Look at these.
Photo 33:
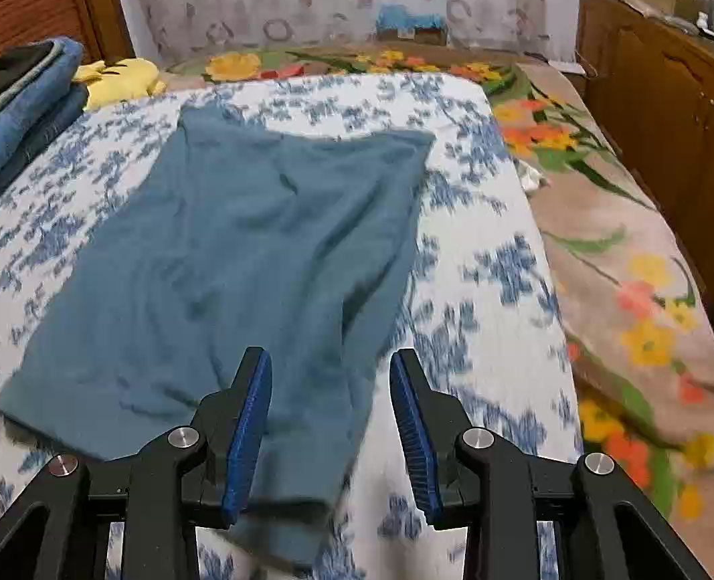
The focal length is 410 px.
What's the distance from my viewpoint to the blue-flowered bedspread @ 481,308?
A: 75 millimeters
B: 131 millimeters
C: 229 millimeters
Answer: C
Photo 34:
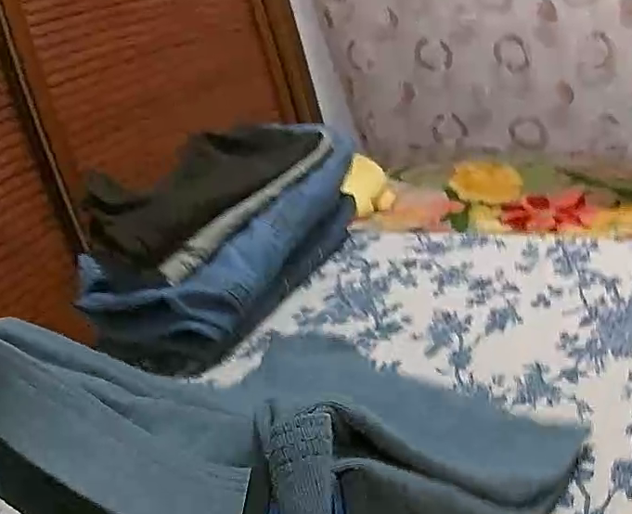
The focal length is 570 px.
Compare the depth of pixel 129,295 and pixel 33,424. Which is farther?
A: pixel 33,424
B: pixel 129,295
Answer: B
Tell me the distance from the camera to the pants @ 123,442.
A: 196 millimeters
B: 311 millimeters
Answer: A
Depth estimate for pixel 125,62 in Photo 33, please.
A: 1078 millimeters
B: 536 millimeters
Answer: A
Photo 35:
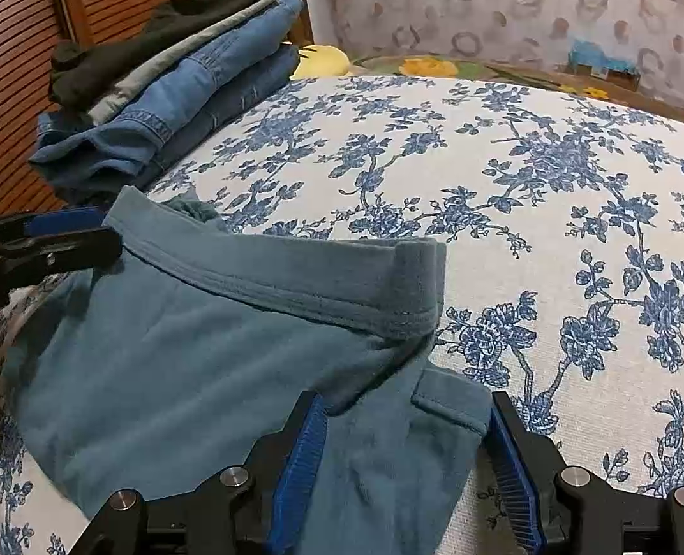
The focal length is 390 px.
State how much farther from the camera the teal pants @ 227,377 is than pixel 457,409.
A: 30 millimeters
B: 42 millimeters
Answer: A
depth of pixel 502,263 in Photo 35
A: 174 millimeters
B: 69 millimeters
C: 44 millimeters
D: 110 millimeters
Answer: A
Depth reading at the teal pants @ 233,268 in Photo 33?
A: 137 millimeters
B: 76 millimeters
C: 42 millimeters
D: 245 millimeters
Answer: D
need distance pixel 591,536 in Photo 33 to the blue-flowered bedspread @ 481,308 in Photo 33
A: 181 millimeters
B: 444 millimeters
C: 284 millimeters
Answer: A
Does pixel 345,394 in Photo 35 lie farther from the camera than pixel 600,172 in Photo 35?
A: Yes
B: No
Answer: B
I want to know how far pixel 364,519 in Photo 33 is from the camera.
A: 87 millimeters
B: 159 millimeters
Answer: B
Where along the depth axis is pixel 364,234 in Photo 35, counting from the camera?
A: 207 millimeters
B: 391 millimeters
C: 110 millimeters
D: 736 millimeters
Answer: A
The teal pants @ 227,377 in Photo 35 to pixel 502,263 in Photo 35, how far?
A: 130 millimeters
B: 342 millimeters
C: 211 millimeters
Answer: A
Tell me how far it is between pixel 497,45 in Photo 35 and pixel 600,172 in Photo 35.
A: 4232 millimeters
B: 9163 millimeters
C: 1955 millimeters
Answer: C
